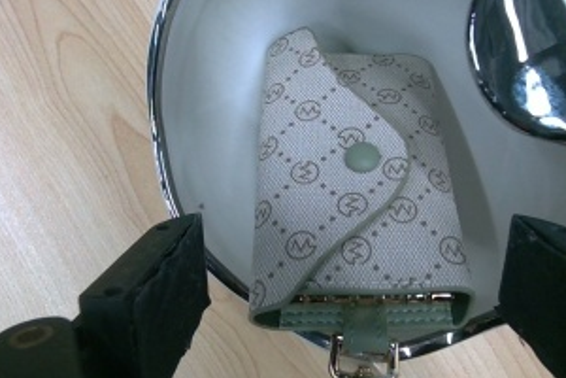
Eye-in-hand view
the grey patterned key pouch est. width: 2.3 inches
